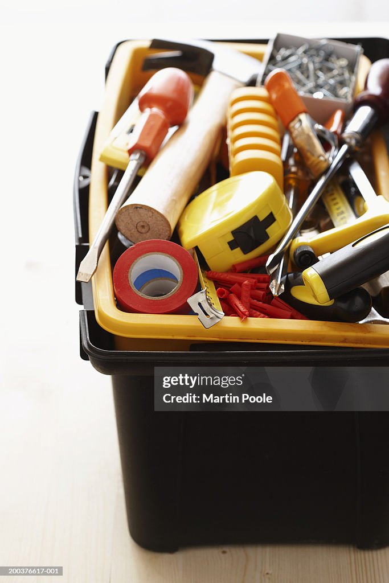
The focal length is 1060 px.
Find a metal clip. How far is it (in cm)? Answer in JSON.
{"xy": [204, 309], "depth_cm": 73.1}
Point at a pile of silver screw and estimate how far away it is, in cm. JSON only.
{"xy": [315, 70], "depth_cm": 95.8}
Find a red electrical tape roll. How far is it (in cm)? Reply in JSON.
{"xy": [155, 278], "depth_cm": 79.2}
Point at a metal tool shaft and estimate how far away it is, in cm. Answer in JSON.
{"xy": [307, 209], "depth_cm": 82.3}
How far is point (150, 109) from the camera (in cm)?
87.8
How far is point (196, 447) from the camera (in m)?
0.83
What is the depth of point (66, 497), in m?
0.97
